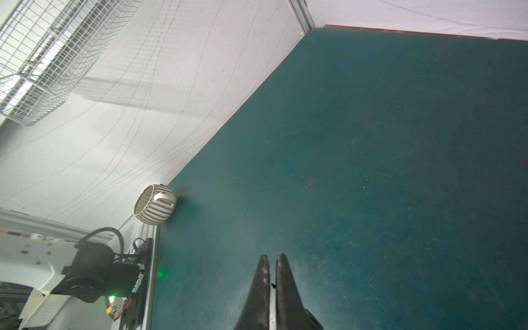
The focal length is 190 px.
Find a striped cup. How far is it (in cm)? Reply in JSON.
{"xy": [156, 204], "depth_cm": 49.9}
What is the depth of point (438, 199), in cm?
20.7
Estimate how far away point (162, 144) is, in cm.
62.5
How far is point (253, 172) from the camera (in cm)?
42.0
